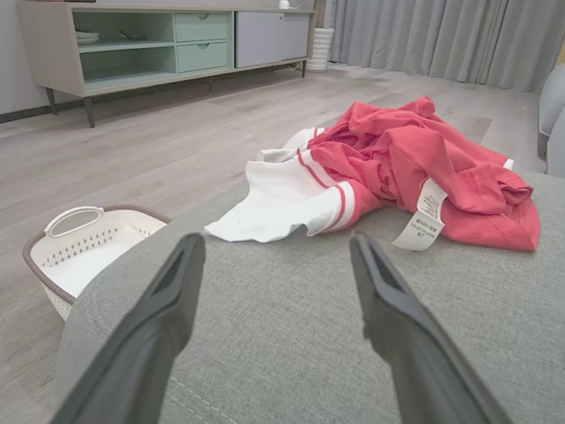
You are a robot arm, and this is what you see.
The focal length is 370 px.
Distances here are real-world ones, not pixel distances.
Any idea how far the point at (554, 246) is from the point at (108, 404)? Reply in plain English. approx 0.34 m
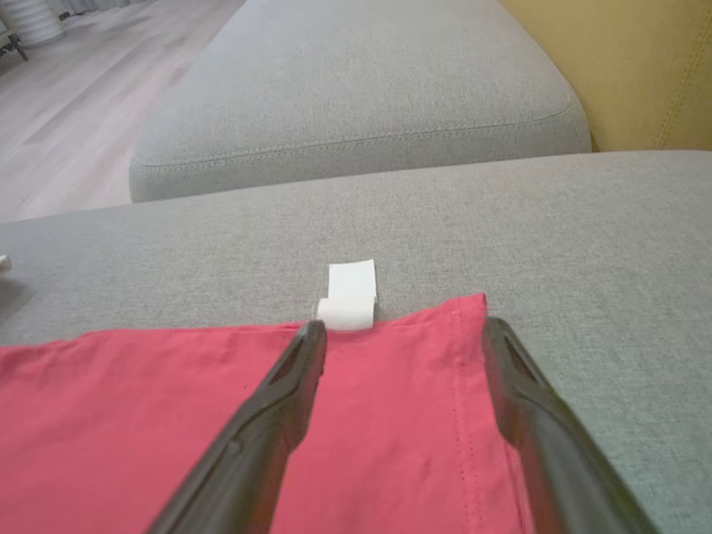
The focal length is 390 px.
Any idea how far the point at (213, 261) is from the point at (348, 135)? Reply in plain English. approx 0.24 m
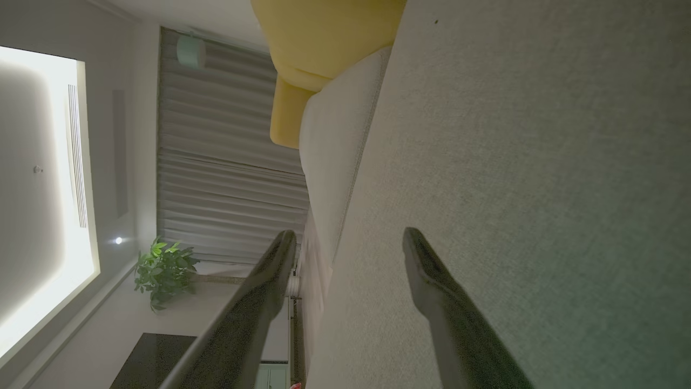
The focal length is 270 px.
Any idea how far the point at (289, 80) is from the point at (509, 130)? Reply in plain English. approx 2.40 m
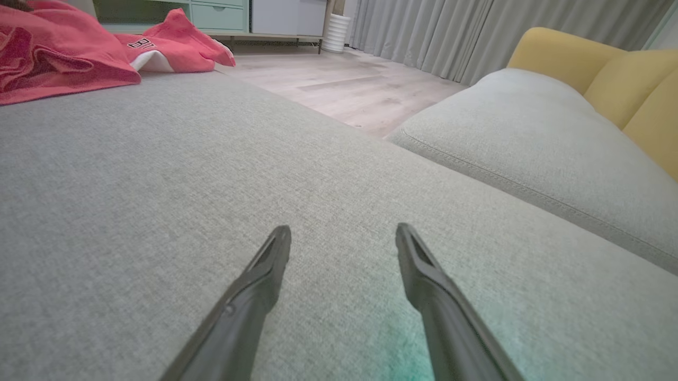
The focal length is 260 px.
Any idea how far the point at (223, 26) is from the point at (71, 86)? Reply in plain English. approx 2.07 m
